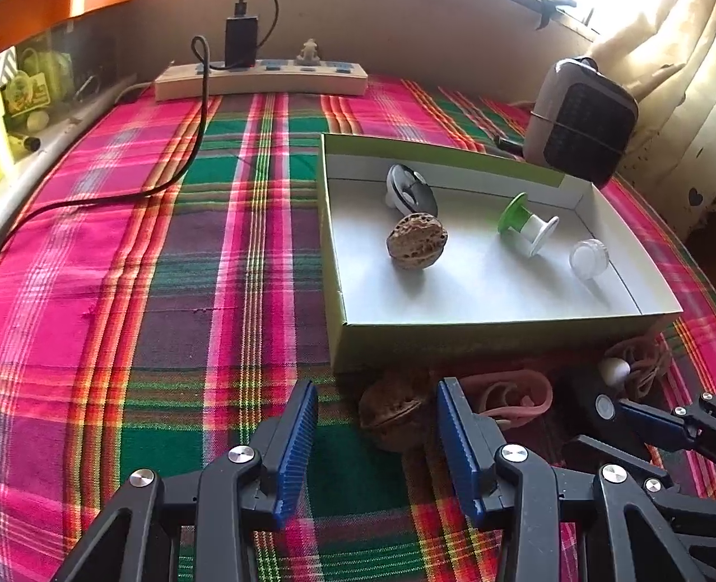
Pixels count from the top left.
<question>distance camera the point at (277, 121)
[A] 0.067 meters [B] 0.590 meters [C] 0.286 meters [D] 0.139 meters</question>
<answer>[C] 0.286 meters</answer>
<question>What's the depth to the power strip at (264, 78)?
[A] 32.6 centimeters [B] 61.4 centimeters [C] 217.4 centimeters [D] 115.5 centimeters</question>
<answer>[A] 32.6 centimeters</answer>
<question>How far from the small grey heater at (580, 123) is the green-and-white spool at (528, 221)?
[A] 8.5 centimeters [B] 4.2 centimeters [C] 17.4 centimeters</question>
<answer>[C] 17.4 centimeters</answer>
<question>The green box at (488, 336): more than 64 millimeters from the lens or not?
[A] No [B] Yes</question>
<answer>[B] Yes</answer>
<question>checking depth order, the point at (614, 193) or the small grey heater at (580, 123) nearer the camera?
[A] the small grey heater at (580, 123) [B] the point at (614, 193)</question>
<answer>[A] the small grey heater at (580, 123)</answer>
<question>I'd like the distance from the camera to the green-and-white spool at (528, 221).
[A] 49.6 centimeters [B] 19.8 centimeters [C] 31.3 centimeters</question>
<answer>[B] 19.8 centimeters</answer>
